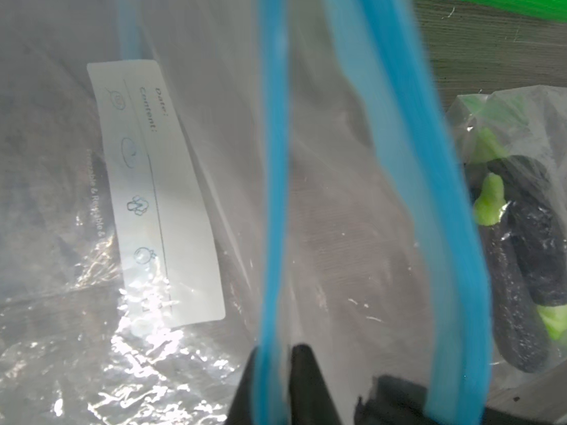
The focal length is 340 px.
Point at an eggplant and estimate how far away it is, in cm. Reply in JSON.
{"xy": [523, 341], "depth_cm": 25.6}
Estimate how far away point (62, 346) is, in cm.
18.3
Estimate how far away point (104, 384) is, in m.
0.192
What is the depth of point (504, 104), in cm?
25.8
